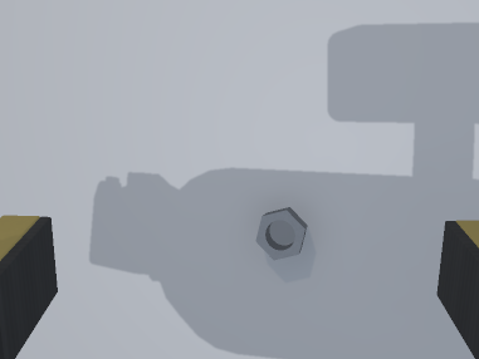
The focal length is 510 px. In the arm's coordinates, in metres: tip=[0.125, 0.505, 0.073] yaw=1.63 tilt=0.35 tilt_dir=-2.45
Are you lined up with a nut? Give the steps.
Nut: at (270, 244)
Spot straight below the gripper: (279, 222)
Gap right in the picture ≈ -0.001 m
Gap up in the picture ≈ -0.005 m
Picture right, in the arm's axes = (cos(yaw), sin(yaw)) = (cos(1.63), sin(1.63)) = (-0.059, 0.998)
Picture up, in the arm's axes = (-sin(yaw), cos(yaw)) = (-0.998, -0.059)
Move = gap right × picture right + gap up × picture up = -0.001 × (-0.059, 0.998) + (-0.005) × (-0.998, -0.059) = (0.005, -0.001) m
Target = tip + move = (0.125, 0.505) + (0.005, -0.001) = (0.130, 0.504) m
Distance to move = √(0.005² + (-0.001)²) = 0.005 m
Lined up (within 0.02 m)? 0.005 < 0.02, so yes
